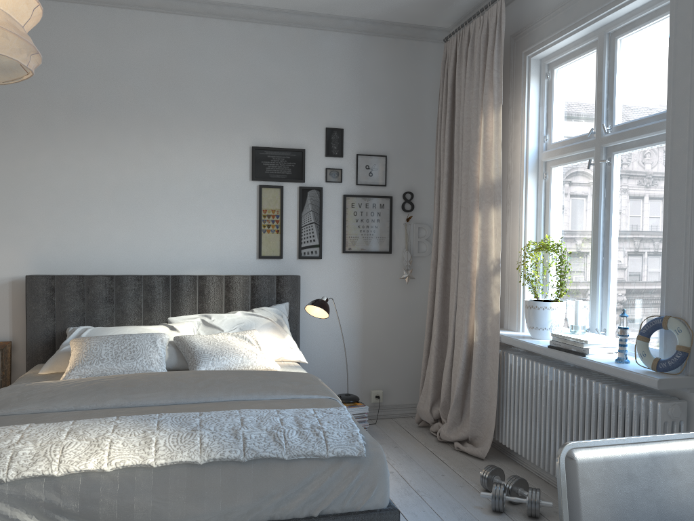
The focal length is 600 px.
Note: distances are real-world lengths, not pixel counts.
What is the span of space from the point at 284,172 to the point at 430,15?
1.45m

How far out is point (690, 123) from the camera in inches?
92.4

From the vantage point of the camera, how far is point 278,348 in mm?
3692

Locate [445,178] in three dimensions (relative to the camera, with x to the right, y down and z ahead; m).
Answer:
(0.65, -0.61, 3.95)

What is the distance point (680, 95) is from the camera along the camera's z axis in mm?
2396

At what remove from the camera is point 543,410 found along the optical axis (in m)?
3.09

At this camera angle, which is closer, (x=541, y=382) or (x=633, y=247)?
(x=633, y=247)

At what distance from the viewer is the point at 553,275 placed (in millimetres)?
3463

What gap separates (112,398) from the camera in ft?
8.42

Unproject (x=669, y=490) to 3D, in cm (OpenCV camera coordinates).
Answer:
(75, 51, 140)

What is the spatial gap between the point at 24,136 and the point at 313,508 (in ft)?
9.92

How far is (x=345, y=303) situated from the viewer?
431 cm

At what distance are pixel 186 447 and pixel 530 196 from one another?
2443 millimetres

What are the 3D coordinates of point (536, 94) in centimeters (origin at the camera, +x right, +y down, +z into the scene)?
(110, -103, 350)

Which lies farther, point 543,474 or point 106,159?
point 106,159

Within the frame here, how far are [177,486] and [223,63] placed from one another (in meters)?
2.98

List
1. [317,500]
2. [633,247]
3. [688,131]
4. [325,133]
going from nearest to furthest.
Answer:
1. [317,500]
2. [688,131]
3. [633,247]
4. [325,133]

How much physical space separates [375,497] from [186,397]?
1.00 metres

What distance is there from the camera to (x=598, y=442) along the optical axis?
4.54ft

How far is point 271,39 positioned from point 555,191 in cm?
215

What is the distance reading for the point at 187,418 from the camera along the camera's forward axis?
2.17 m

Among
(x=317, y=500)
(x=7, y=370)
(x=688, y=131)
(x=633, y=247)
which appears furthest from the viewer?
(x=7, y=370)

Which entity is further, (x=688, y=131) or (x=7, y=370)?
(x=7, y=370)
